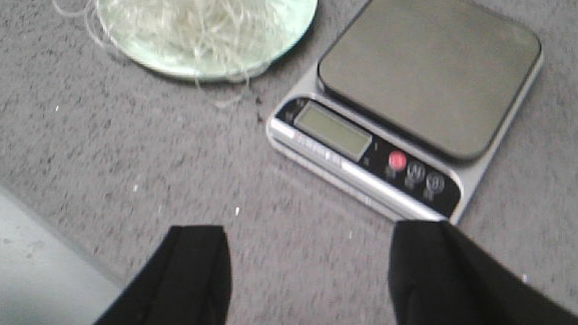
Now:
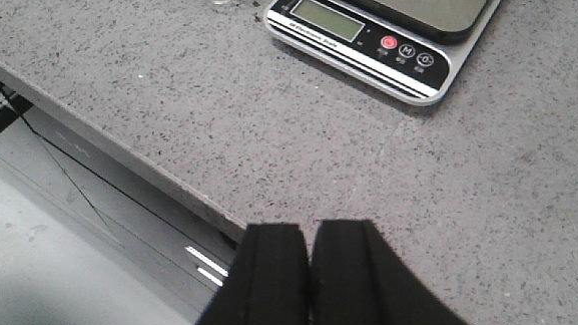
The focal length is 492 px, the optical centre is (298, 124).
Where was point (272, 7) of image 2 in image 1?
[276, 114]
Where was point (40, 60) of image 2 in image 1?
[31, 167]
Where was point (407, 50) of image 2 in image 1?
[416, 172]
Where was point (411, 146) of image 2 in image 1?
hidden
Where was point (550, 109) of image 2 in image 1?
[564, 237]
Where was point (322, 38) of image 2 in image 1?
[326, 154]
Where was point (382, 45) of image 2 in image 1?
[389, 165]
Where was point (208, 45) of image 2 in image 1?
[208, 151]
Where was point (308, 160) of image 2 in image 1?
[308, 296]
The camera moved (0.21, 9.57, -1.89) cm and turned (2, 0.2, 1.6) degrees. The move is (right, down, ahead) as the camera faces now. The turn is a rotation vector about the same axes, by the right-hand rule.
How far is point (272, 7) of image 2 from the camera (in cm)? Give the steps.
In image 1: (276, 114)
Lens distortion: small
Corrected for the turn = (276, 114) rotated by (-2, -0.2, -1.6) degrees = (274, 132)
Parallax in y = 132 - 7 = 125 px
Pixels from centre = 132 - 124 = 8 px
Depth = (focal length * move down - pixels from centre * move ahead) / parallax = (492 * 9.57 - 8 * (-1.89)) / 125 = (4708.44 - (-15.12)) / 125 = 4723.56 / 125 = 37.8 cm
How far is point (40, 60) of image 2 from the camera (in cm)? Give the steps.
In image 1: (31, 167)
Lens distortion: small
Corrected for the turn = (31, 167) rotated by (-2, -0.2, -1.6) degrees = (29, 192)
Parallax in y = 192 - 60 = 132 px
Pixels from centre = 192 - 124 = 68 px
Depth = (focal length * move down - pixels from centre * move ahead) / parallax = (492 * 9.57 - 68 * (-1.89)) / 132 = (4708.44 - (-128.52)) / 132 = 4836.96 / 132 = 36.6 cm
